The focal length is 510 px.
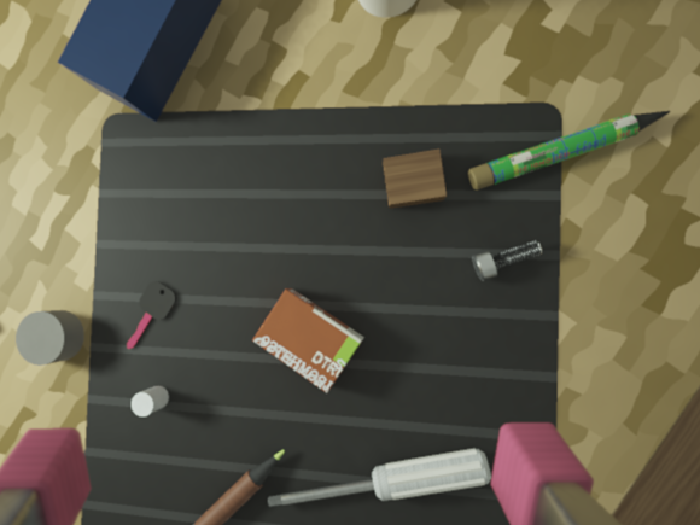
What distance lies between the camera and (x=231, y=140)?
0.38 meters

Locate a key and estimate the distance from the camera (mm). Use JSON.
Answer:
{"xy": [153, 307], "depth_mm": 375}

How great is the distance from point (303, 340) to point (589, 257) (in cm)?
19.9

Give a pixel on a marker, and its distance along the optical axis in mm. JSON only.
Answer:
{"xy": [231, 501], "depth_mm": 352}

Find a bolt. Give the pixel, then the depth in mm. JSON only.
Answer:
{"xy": [502, 258], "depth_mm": 348}

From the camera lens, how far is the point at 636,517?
3.173 feet

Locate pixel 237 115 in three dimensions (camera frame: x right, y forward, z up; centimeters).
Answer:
(-8.7, 38.1, 11.2)

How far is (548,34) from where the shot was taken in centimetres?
36.9

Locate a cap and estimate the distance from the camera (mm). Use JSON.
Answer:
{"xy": [150, 401], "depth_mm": 348}

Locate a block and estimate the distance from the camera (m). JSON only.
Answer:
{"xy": [414, 179], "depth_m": 0.352}

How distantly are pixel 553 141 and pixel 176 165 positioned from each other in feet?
0.88

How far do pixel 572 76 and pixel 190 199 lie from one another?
28.4 cm

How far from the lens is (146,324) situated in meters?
0.38

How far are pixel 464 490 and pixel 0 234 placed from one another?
16.07 inches

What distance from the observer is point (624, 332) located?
355 millimetres

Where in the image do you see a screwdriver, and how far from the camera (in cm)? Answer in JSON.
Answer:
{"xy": [407, 478], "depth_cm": 33.6}

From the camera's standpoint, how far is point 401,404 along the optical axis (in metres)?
0.36

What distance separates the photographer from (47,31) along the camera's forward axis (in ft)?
1.30

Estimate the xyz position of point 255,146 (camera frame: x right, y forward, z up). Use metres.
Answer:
(-0.073, 0.379, 0.087)

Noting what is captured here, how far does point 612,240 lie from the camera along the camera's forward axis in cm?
35.8
